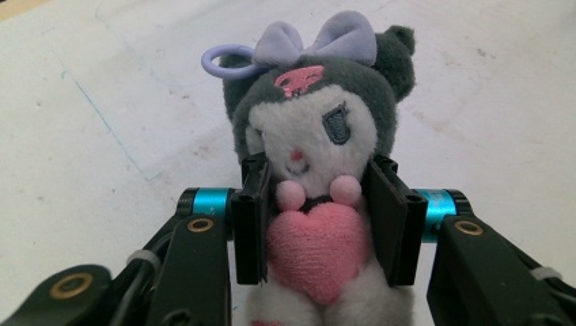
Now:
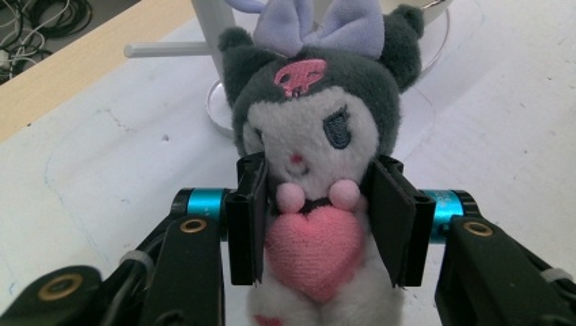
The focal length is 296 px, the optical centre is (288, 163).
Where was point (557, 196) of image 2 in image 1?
[518, 22]
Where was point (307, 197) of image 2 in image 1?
moved
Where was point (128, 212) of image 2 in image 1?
[161, 32]
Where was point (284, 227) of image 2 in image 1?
moved
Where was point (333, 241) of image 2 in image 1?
moved
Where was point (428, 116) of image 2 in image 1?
out of view
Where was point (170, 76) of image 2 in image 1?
out of view
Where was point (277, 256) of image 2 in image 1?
moved
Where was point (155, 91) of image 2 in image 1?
out of view
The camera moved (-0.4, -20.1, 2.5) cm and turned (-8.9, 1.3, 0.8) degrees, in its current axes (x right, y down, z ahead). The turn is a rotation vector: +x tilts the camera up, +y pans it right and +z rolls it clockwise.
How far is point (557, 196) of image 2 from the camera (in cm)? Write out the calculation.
Same point in image 1: (518, 22)
Lens distortion: small
Corrected for the turn = (518, 22) rotated by (8.9, -1.3, -0.8) degrees = (526, -40)
Shift in y = -40 - 196 = -236 px
Pixels from centre = -40 - 163 = -203 px
Depth = (focal length * move down - pixels from centre * move ahead) / shift = (296 * (-20.1) - (-203) * 2.5) / (-236) = (-5949.6 - (-507.5)) / (-236) = -5442.1 / (-236) = 23.1 cm
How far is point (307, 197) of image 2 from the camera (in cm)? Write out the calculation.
Same point in image 1: it moved, so can't triangulate
Depth by eye ~ 9.1 cm
